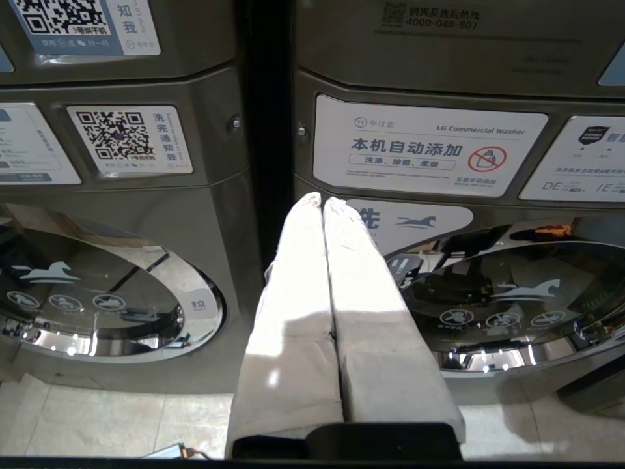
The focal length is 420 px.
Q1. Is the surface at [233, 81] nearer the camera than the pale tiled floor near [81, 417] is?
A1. Yes.

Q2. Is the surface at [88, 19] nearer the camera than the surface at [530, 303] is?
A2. Yes.

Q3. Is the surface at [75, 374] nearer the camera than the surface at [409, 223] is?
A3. No.

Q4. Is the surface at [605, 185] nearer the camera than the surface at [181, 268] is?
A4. Yes.

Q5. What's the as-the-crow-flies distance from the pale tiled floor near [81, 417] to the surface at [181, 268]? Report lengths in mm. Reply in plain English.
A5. The surface at [181, 268] lies at a distance from the pale tiled floor near [81, 417] of about 806 millimeters.

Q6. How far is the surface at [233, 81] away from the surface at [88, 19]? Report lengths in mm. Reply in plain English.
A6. The actual distance between the surface at [233, 81] and the surface at [88, 19] is close to 122 millimeters.

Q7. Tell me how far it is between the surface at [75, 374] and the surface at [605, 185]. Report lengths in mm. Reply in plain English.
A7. The distance of the surface at [75, 374] from the surface at [605, 185] is about 1123 millimeters.

